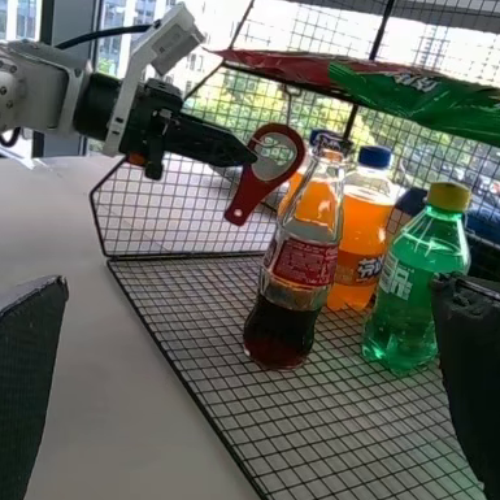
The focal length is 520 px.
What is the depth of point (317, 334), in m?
0.44
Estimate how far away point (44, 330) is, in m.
0.09
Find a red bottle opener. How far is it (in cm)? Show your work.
Position in the image: (278, 147)
Opposite edges: (238, 225), (288, 126)
Span in the image = √((288 - 238)² + (225 - 126)²) = 111 px
Actual span ≈ 9.0 cm
Depth = focal length × actual span / span in the image = 520 × 9.0 / 111 = 42.2 cm
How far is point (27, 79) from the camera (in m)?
0.34
